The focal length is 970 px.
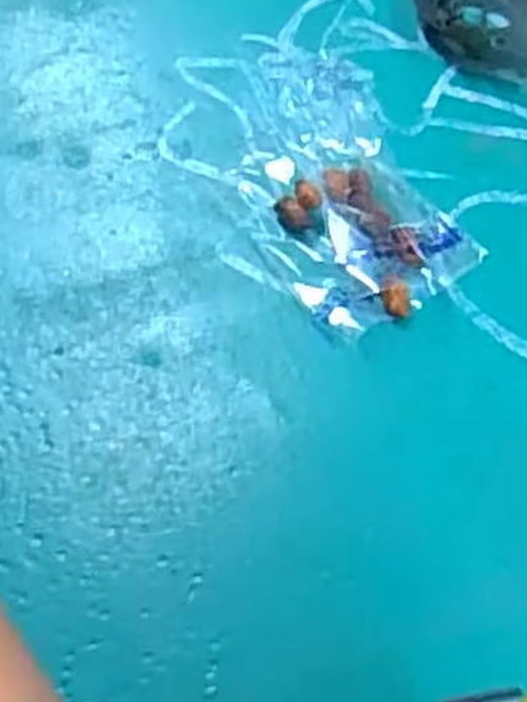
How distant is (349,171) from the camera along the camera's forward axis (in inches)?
11.94

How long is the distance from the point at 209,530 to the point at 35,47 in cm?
18.3

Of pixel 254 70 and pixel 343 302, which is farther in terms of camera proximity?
pixel 254 70

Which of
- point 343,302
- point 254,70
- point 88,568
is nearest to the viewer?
point 88,568

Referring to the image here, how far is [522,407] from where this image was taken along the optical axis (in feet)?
0.889

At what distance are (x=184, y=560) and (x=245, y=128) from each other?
0.143 meters

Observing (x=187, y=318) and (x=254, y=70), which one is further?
(x=254, y=70)

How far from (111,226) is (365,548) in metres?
0.125

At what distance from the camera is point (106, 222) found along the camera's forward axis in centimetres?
30.5

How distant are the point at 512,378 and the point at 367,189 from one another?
0.246 ft

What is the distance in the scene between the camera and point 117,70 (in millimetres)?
332

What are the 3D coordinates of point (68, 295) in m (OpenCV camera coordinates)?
(-0.057, -0.017, 0.293)

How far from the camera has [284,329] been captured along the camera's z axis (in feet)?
0.934

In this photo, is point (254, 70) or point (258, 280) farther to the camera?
point (254, 70)

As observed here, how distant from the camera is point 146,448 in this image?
0.270 metres

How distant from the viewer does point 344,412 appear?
27.1 centimetres

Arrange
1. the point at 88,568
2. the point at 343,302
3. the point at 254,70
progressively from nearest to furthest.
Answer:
the point at 88,568 → the point at 343,302 → the point at 254,70

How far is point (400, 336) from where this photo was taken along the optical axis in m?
0.281

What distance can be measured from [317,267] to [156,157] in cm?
6.8

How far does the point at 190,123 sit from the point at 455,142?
0.089 metres

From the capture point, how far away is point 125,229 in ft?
0.994

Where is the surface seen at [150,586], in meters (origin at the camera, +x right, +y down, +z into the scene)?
(-0.028, 0.058, 0.254)

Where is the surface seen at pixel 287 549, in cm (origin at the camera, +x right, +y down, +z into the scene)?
(0.7, 5.0, 25.6)
